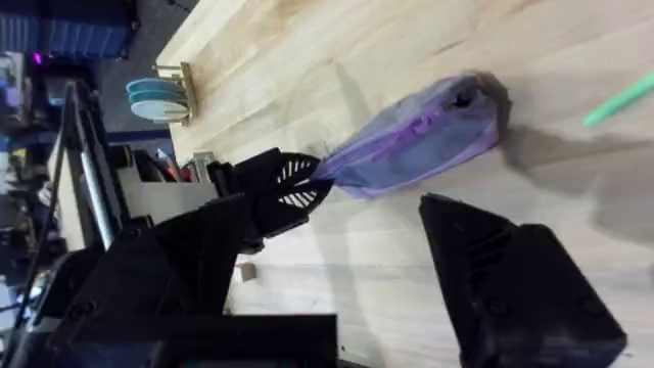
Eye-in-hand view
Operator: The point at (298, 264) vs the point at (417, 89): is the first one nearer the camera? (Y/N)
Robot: N
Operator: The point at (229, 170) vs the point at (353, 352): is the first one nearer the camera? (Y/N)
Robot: Y
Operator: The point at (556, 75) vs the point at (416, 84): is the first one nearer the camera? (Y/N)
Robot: Y
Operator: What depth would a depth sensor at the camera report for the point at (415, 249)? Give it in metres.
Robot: 0.448 m
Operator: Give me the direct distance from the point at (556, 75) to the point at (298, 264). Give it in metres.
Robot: 0.464 m
